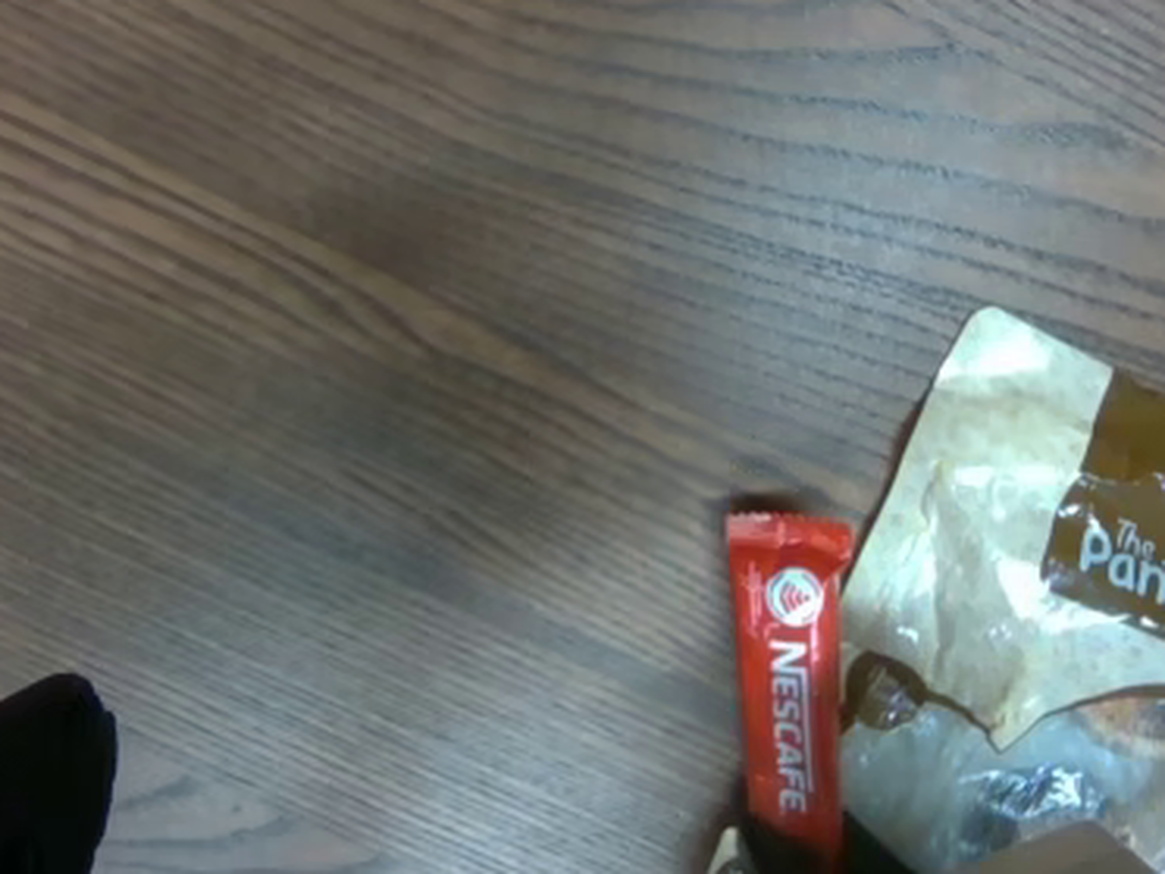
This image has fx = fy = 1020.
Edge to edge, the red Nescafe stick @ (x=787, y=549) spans 27 mm.
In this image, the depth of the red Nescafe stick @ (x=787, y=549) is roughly 279 mm.
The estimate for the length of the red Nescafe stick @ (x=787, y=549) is 89 mm.
